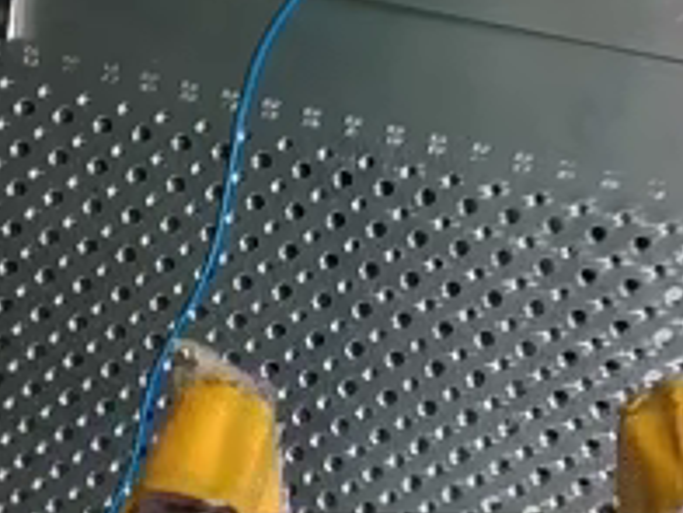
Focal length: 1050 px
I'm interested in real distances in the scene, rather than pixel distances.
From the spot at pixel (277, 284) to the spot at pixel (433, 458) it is 11.3 cm.
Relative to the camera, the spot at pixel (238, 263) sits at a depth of 51.1 cm.
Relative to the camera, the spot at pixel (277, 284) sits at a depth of 50.8 cm.
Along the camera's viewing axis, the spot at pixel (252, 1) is 48.2 cm out.
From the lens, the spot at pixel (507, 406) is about 49.2 cm away.
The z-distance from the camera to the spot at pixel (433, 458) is 50.7 cm.
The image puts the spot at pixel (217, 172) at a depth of 50.4 cm.
